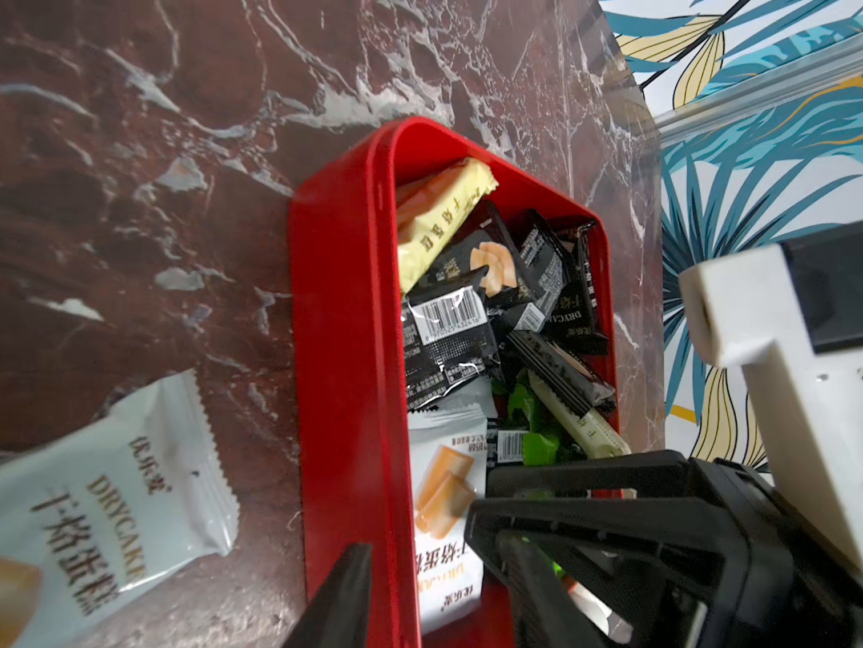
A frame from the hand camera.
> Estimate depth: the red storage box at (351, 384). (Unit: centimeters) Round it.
12 centimetres
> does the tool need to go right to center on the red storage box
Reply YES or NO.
NO
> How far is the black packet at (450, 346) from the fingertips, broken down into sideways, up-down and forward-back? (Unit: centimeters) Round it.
right by 0 centimetres, up by 2 centimetres, forward by 7 centimetres
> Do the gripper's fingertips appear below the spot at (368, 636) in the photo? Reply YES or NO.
NO
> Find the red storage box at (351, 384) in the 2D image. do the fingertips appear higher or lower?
lower
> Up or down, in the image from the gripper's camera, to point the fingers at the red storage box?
up
